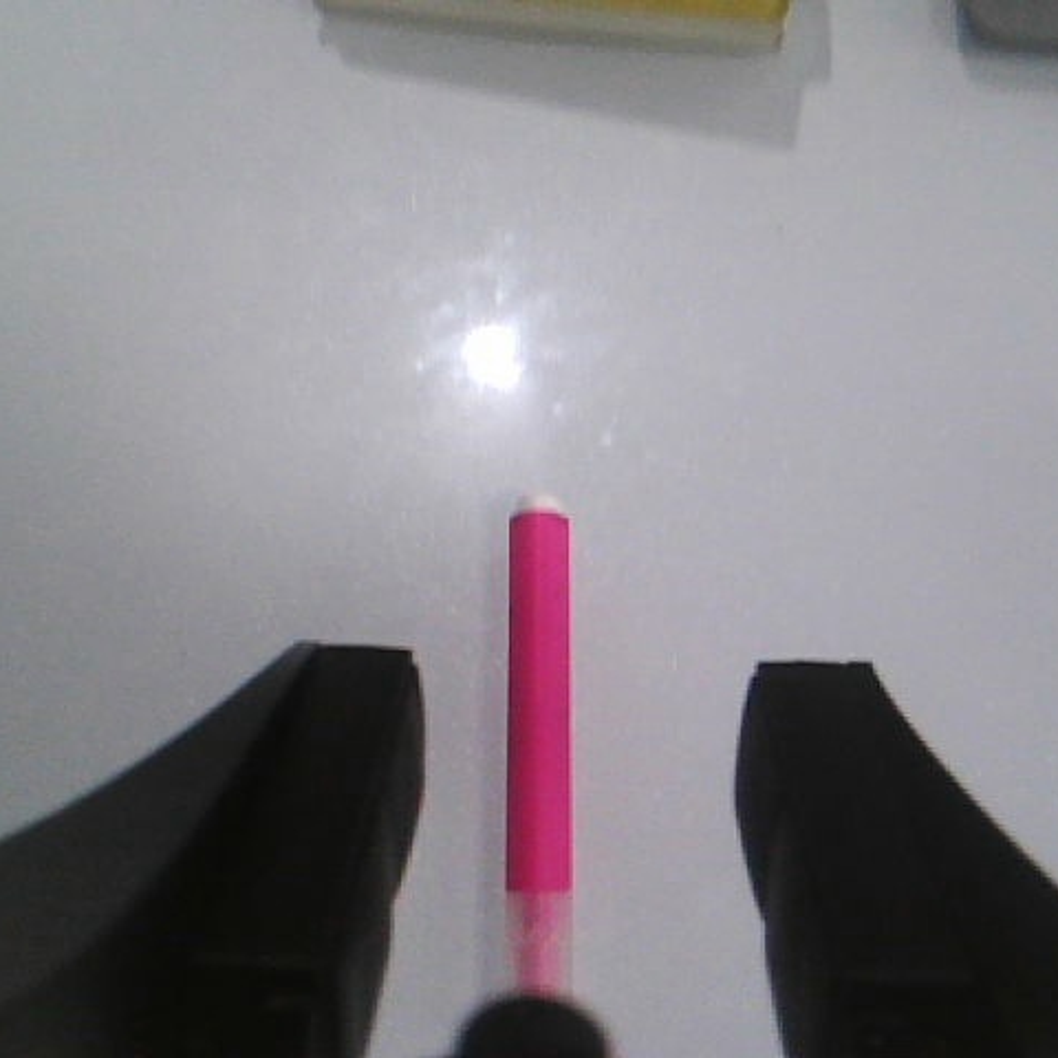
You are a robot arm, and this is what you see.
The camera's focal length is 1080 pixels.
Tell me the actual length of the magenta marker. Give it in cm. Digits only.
11.7
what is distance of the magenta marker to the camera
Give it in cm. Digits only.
25.4
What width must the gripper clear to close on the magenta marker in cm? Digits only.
1.5
